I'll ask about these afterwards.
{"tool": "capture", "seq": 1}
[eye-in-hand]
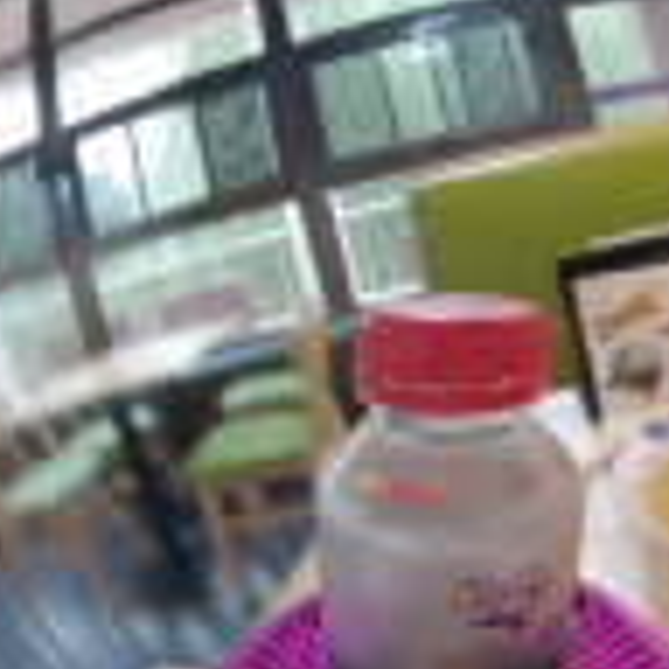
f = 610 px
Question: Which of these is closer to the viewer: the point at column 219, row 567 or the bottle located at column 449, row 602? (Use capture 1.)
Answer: Of the point at column 219, row 567 and the bottle located at column 449, row 602, nearest the camera position is the bottle located at column 449, row 602.

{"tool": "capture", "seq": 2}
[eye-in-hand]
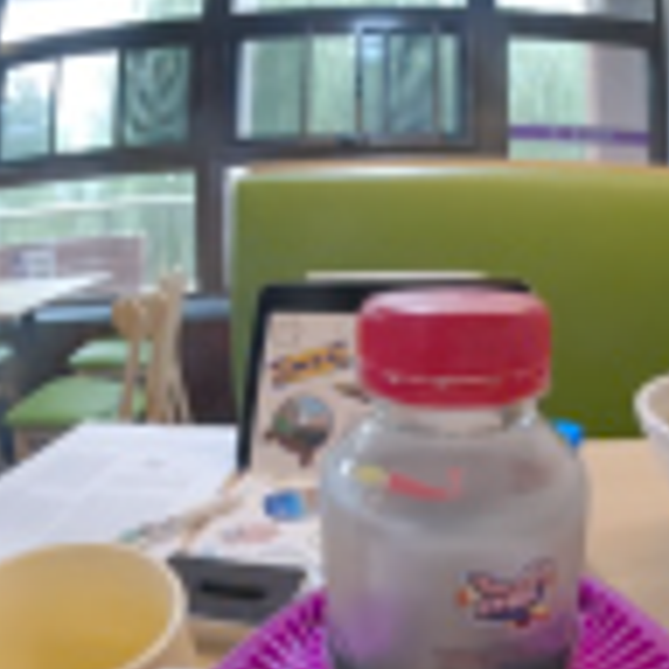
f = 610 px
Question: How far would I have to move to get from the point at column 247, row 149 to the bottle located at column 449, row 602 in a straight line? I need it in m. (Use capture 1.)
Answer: A string stretched from the point at column 247, row 149 to the bottle located at column 449, row 602 would measure 3.09 m.

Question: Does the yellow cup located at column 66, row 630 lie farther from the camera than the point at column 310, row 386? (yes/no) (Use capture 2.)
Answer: no

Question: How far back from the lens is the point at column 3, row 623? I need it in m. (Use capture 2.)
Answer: The camera sees the point at column 3, row 623 at a depth of 0.19 m.

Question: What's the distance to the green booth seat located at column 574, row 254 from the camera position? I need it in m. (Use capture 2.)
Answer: The picture puts the green booth seat located at column 574, row 254 at a depth of 0.98 m.

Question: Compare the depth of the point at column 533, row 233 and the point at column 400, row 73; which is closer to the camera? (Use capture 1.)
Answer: Out of the point at column 533, row 233 and the point at column 400, row 73, closest to the camera is the point at column 533, row 233.

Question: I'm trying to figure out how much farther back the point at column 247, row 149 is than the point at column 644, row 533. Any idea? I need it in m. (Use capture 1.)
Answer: Measured from the camera, the point at column 247, row 149 sits behind the point at column 644, row 533 by 2.78 m.

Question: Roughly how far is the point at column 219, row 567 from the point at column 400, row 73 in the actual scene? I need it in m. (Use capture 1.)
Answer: In the real scene, the point at column 219, row 567 and the point at column 400, row 73 are separated by 2.38 m, point to point.

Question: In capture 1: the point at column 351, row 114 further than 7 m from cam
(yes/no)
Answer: no

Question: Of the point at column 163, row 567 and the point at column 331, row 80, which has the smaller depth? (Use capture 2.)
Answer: Between the point at column 163, row 567 and the point at column 331, row 80, the one more in the foreground is the point at column 163, row 567.

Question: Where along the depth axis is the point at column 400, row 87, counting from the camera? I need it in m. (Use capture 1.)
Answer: The point at column 400, row 87 appears at a camera distance of 2.82 m.

